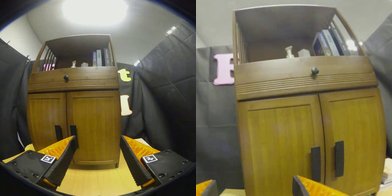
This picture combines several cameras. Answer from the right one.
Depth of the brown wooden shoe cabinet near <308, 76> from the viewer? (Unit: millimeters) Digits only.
456

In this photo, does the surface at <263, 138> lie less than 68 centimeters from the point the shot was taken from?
yes

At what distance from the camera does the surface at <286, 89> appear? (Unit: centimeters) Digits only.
43.9

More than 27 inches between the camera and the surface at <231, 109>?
yes

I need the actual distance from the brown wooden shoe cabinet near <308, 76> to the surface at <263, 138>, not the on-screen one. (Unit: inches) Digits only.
9.9

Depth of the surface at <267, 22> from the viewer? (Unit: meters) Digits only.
0.709

